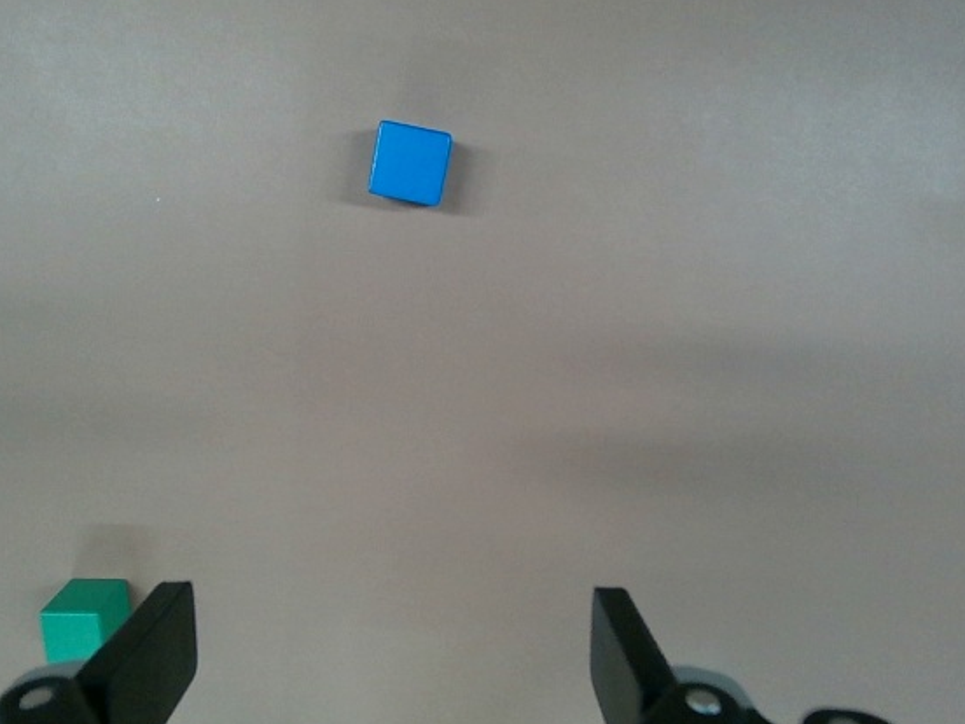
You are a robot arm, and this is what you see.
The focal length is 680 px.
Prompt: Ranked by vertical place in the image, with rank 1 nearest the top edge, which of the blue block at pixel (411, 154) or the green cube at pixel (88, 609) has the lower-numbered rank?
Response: the blue block

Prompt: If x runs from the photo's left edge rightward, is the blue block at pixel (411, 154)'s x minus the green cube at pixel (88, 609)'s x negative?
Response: no

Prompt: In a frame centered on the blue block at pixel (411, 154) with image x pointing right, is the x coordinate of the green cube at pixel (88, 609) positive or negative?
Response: negative

